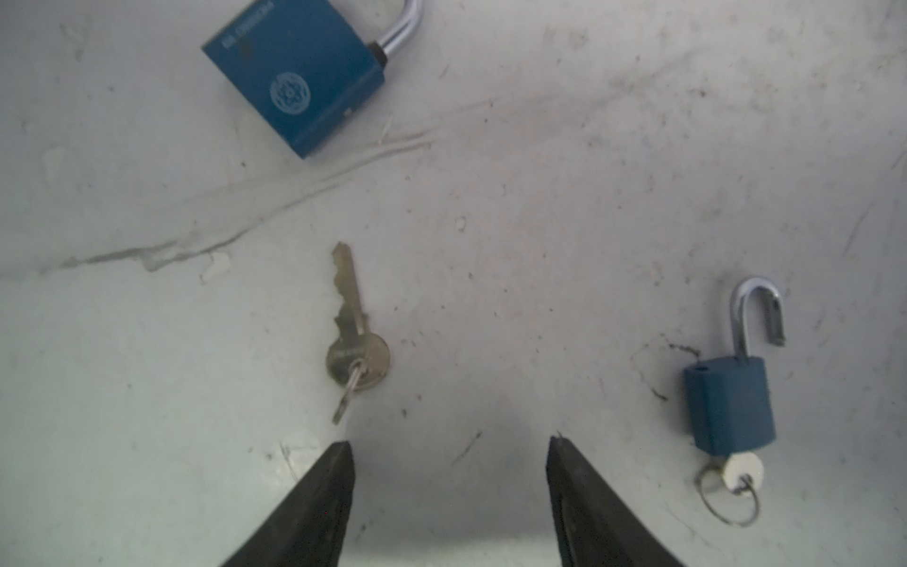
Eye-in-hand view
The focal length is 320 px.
> If every pixel's x is replaced by the image width minus x, which side of the large padlock at pixel x=294, y=73 does the small padlock at pixel x=729, y=408 land on, left or right?
left
> From the point of view of a person staring straight into this camera, is the small padlock at pixel x=729, y=408 toward their right or left?
left
> Which side of the image has the large padlock at pixel x=294, y=73 in it, right or left?
left
